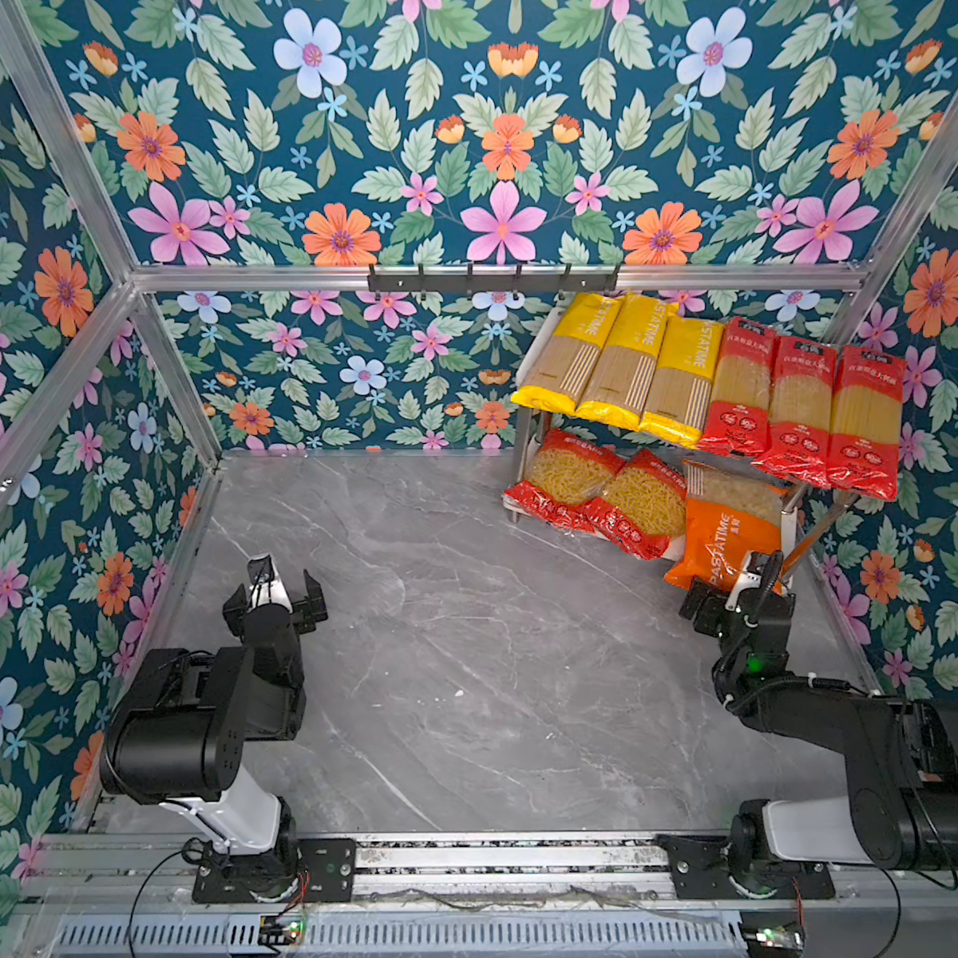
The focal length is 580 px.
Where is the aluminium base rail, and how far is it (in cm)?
(68, 896), 74.4 cm
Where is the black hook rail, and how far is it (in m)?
(468, 283), 0.940 m
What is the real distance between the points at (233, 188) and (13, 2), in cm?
28.6
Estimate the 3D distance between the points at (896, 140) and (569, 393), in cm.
57.4
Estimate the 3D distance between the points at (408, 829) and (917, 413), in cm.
95.4
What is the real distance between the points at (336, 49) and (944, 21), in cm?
73.5
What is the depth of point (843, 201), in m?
0.87
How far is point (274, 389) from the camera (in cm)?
114.7
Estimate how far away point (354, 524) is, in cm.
112.3
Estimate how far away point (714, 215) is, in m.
0.89
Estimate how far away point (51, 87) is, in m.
0.76
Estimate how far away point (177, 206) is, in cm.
87.7
